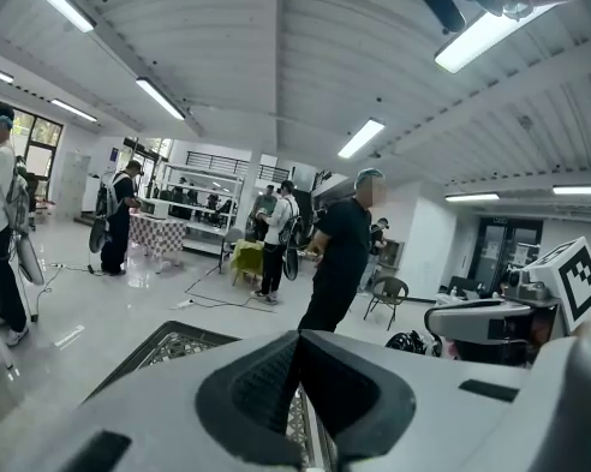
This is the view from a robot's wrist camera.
I'd like to know which is nearer the camera: the checked cloth @ (157, 229) or the surface at (347, 94).
surface at (347, 94)
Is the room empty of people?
No, several people are standing in the room.
What is the Euclidean distance between the surface at (345, 261) and the chair @ (389, 292)? (Unit: meters) Digits only.
1.93
Which of the surface at (286, 305) and the white wall @ (430, 248) is the camera farther from?
white wall @ (430, 248)
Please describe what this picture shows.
The picture shows a wide-angle view past dark gripper jaws into a bright indoor workspace with a glossy pale floor, where several people, some wearing equipment on their backs, stand among tables, chairs and shelving.
Distance from camera to the chair @ (389, 292): does it exceed 3.7 metres?
Nope.
